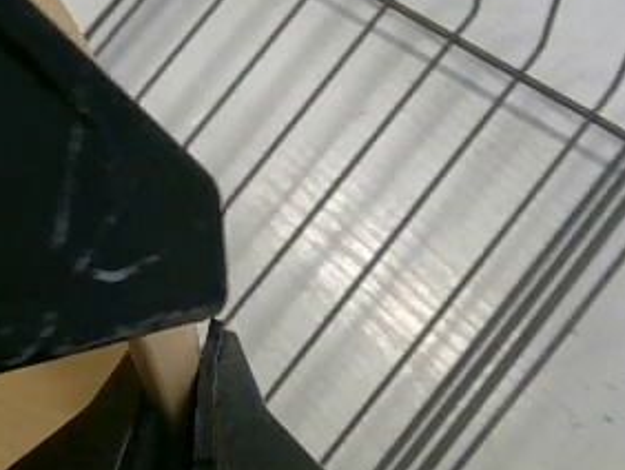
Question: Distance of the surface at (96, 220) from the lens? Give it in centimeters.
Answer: Approximately 7.0 cm.

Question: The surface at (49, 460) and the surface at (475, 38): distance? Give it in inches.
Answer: It's about 12.4 in.

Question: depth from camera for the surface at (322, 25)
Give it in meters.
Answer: It's about 0.381 m away.

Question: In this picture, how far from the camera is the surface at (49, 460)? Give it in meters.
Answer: About 0.086 m from the camera.

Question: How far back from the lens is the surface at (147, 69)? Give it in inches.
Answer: The camera is 15.2 in from the surface at (147, 69).

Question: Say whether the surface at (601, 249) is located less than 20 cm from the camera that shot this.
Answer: no

